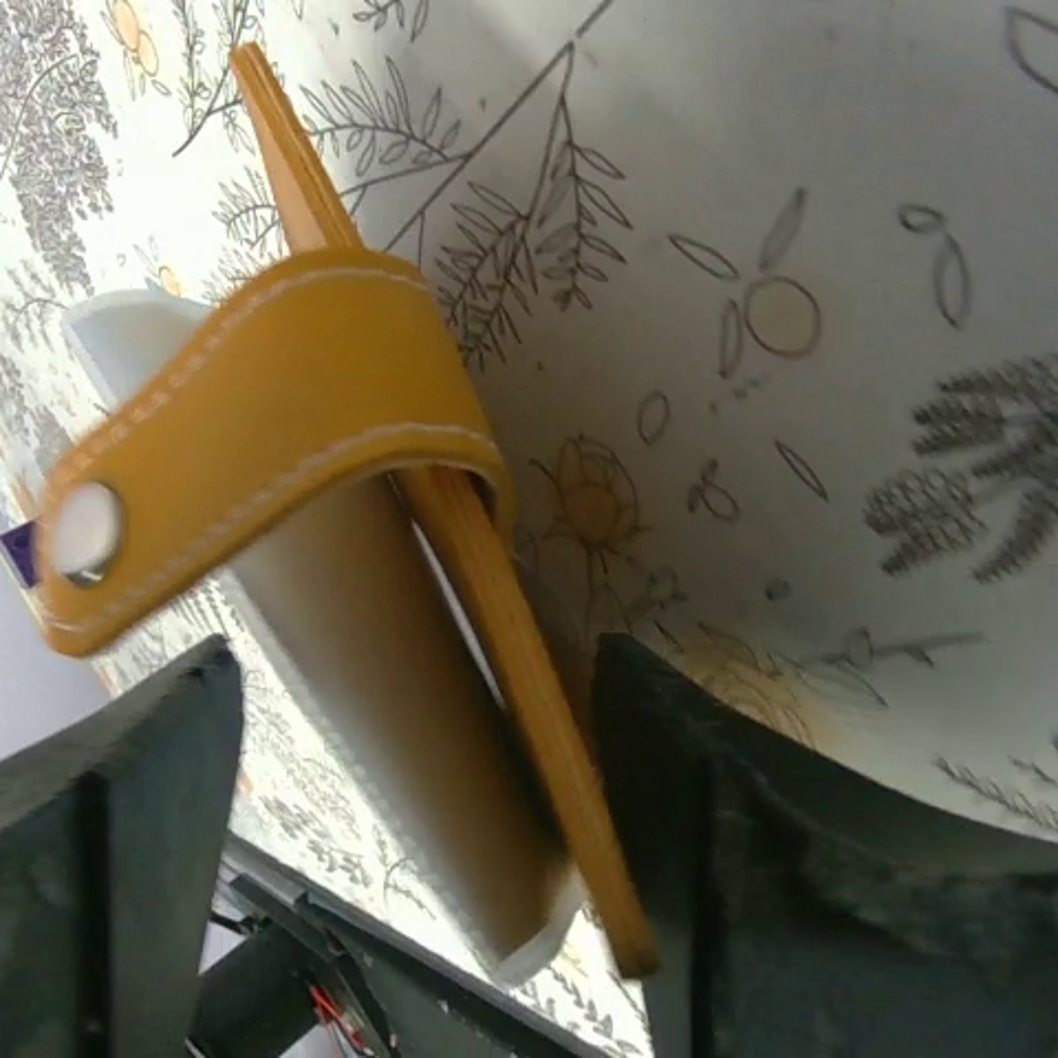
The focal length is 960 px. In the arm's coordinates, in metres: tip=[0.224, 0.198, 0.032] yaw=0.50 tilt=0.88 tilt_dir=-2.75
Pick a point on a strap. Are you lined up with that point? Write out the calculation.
Strap: pixel (314, 395)
Where the gripper would land if lowered vertically: (550, 568)
Error right in the picture ≈ 0.007 m (measured parallel to the ground, though from here the point appears left of the landing spot)
Error up in the picture ≈ 0.062 m
Picture right, in the arm's axes = (cos(yaw), sin(yaw)) = (cos(0.50), sin(0.50)) = (0.878, 0.479)
Picture up, in the arm's axes = (-sin(yaw), cos(yaw)) = (-0.479, 0.878)
Move = error right × picture right + error up × picture up = 0.007 × (0.878, 0.479) + 0.062 × (-0.479, 0.878) = (-0.024, 0.058) m
Goal = tip + move = (0.224, 0.198) + (-0.024, 0.058) = (0.200, 0.256) m
Length of the move = √((-0.024)² + 0.058²) = 0.063 m
Lined up (within 0.02 m)? 0.063 ≥ 0.02, so no
